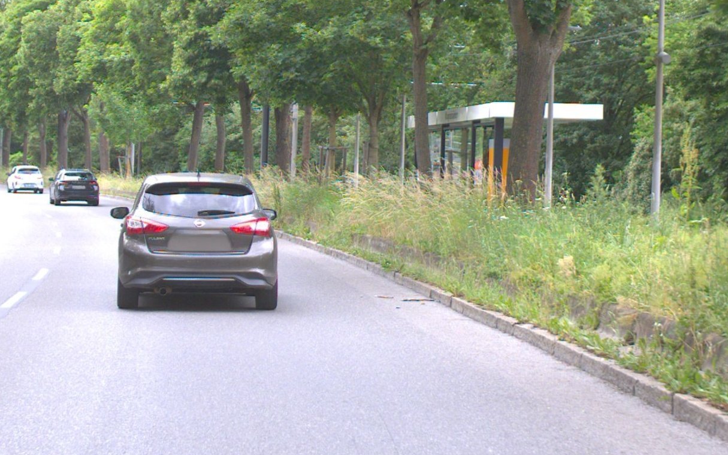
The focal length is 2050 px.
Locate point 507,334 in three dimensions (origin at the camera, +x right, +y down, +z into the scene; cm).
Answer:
(138, 102, 1979)

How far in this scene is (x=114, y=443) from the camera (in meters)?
11.6

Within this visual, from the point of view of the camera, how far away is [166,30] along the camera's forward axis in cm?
7516

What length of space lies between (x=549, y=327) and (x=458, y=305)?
5.36 meters

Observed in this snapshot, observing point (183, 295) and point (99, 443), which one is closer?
point (99, 443)

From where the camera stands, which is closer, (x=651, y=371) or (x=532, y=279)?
(x=651, y=371)

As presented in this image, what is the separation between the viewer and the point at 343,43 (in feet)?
148

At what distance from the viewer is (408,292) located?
26690mm

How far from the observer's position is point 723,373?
13886mm

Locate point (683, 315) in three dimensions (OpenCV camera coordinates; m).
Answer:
(2.44, 0.66, 15.80)

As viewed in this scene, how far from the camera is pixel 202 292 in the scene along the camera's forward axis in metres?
22.2

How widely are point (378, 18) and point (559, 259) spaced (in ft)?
75.6

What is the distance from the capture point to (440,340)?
1885 centimetres

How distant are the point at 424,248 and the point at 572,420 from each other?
18689 mm

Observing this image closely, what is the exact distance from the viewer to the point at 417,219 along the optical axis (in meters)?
35.0

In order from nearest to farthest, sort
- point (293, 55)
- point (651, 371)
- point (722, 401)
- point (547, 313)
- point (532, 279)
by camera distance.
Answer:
point (722, 401)
point (651, 371)
point (547, 313)
point (532, 279)
point (293, 55)

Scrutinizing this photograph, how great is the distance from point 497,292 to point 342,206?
2111cm

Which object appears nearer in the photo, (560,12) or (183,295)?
(183,295)

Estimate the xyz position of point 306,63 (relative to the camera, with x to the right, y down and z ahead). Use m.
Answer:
(-1.28, -3.65, 45.81)

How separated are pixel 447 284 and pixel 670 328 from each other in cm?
1085

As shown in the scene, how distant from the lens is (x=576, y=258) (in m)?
19.6

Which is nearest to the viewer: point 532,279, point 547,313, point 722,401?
point 722,401

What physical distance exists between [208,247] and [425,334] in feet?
9.94
